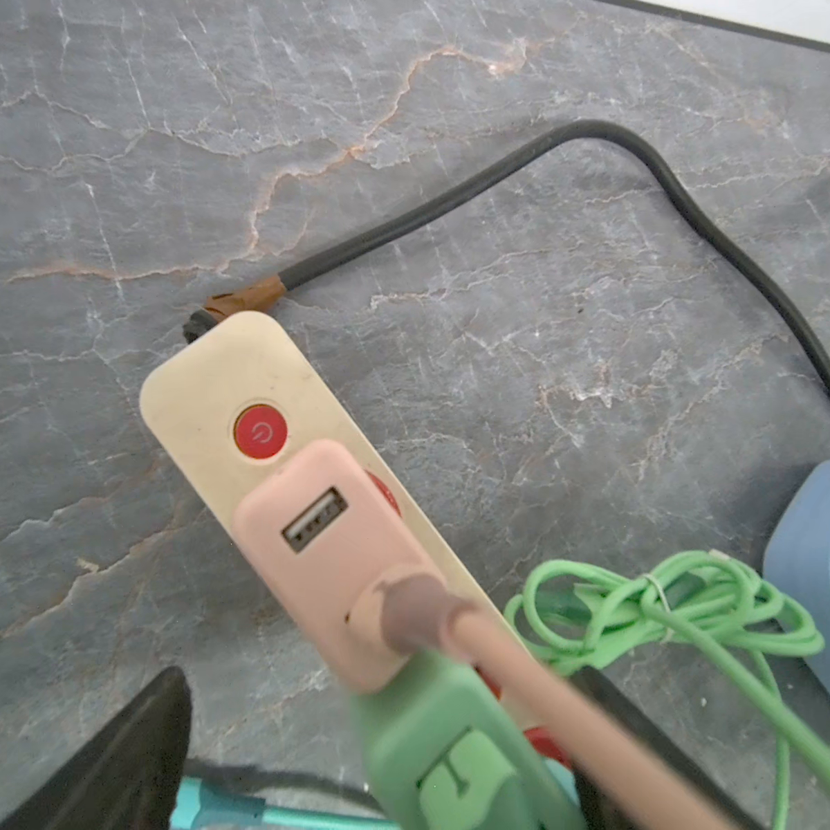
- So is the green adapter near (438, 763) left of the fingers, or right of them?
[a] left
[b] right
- b
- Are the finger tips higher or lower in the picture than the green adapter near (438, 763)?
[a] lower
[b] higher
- b
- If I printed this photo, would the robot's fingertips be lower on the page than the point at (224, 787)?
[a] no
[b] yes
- a
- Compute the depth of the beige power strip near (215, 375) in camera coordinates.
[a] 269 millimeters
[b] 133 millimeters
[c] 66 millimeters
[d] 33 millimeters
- b
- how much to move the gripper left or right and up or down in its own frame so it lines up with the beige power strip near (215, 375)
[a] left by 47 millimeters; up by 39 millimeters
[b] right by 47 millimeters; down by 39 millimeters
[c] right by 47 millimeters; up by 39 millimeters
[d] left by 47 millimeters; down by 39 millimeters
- a
